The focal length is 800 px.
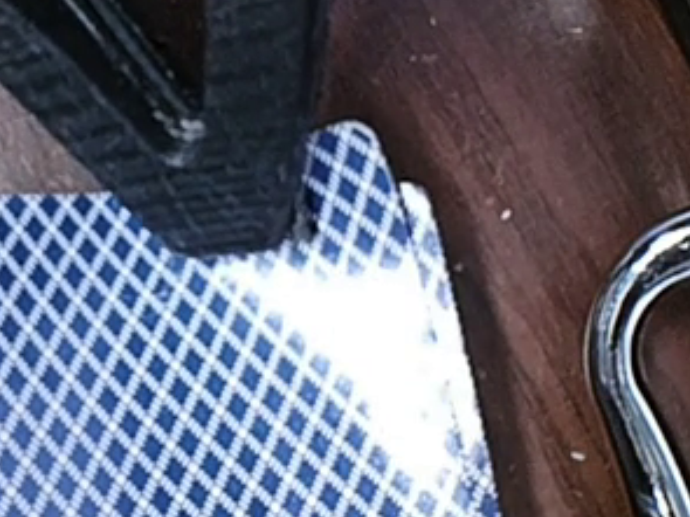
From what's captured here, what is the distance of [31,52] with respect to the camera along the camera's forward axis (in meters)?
0.074

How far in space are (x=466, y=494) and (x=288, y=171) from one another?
4.1cm

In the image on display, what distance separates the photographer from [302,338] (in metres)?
0.089

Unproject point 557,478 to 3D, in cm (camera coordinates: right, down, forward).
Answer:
(3.0, 3.1, 10.7)

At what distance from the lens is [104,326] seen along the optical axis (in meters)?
0.085

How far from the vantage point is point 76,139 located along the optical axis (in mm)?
81

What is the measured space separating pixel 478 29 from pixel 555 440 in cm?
6.2

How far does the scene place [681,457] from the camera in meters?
0.101

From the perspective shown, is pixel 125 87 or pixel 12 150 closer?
pixel 125 87

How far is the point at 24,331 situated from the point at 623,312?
7.4 cm

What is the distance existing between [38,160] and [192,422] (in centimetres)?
4.7

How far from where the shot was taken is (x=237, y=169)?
8.3 cm

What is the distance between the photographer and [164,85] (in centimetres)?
8.6

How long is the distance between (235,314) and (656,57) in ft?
0.271

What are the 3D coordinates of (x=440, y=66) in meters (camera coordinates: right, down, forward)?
(0.015, -0.028, 0.117)

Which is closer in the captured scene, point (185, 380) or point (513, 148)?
point (185, 380)

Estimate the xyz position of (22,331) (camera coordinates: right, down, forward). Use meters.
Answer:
(-0.036, 0.008, 0.083)

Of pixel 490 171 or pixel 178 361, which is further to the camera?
pixel 490 171

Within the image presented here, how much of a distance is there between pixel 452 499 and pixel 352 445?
1.3 centimetres

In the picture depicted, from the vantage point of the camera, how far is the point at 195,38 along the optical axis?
112 mm

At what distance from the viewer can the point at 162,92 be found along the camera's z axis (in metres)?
0.086
